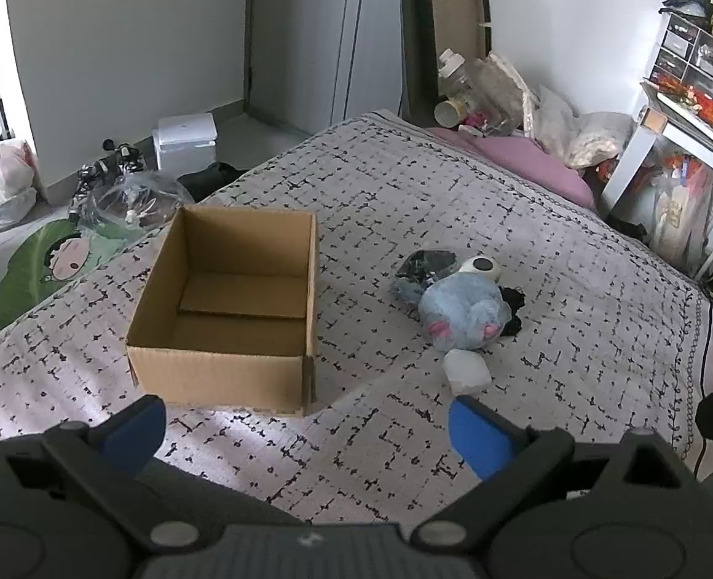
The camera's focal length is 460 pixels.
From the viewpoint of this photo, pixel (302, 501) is 34.6 centimetres away.
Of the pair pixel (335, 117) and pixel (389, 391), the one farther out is pixel (335, 117).
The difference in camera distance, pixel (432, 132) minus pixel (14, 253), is -18.1 centimetres.
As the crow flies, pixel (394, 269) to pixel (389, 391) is 18.2 centimetres.
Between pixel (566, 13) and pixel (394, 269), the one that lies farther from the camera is pixel (566, 13).
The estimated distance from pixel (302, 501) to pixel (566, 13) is 119.2 centimetres.
